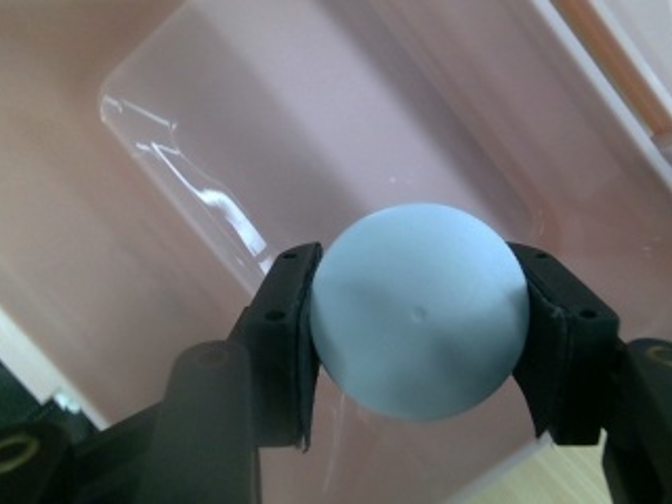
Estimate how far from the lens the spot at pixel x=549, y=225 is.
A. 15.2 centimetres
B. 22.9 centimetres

B. 22.9 centimetres

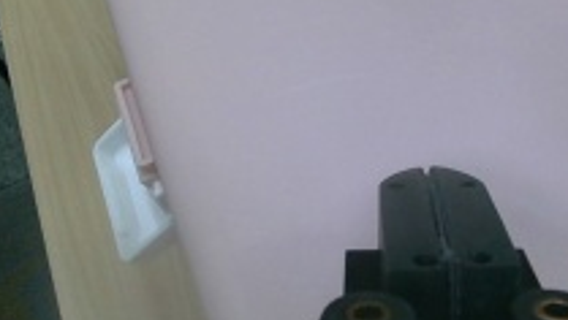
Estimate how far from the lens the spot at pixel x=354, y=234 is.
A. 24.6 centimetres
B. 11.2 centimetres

B. 11.2 centimetres

